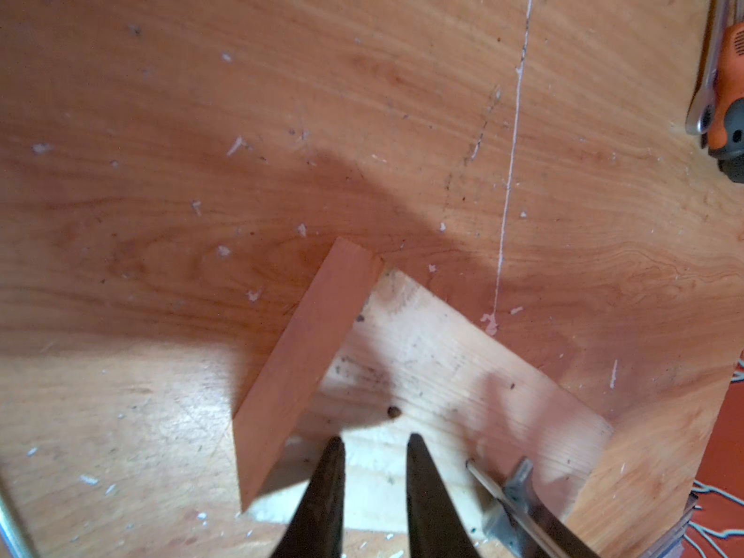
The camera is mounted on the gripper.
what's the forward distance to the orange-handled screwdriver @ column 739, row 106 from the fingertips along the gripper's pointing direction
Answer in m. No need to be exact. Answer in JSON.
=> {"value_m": 0.19}
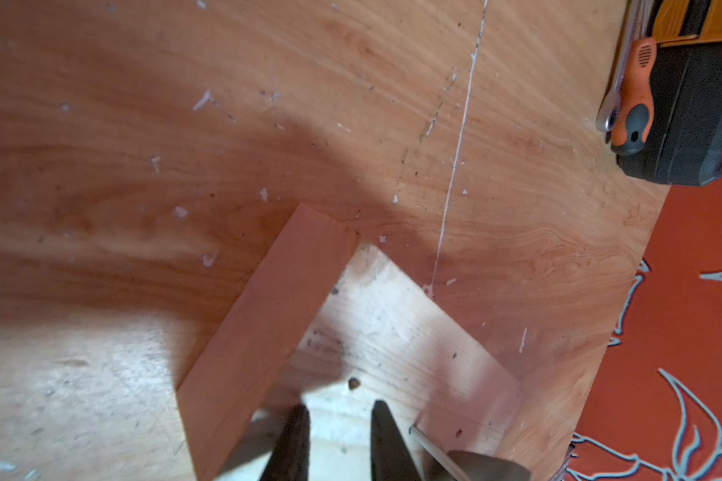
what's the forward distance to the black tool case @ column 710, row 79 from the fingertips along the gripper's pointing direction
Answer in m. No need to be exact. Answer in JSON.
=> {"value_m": 0.21}
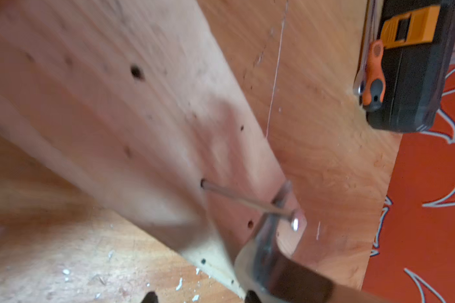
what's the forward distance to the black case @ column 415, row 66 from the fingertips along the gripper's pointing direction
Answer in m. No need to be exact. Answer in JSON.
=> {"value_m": 0.26}
